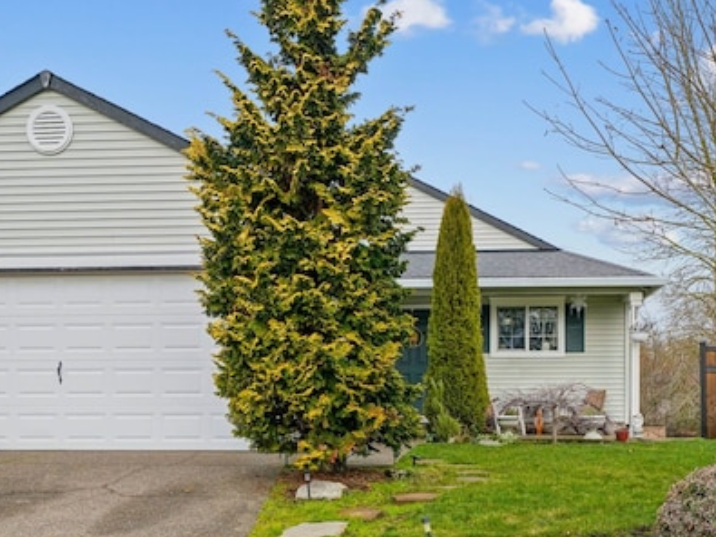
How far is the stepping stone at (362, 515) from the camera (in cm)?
574.2
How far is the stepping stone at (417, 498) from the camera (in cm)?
618.4
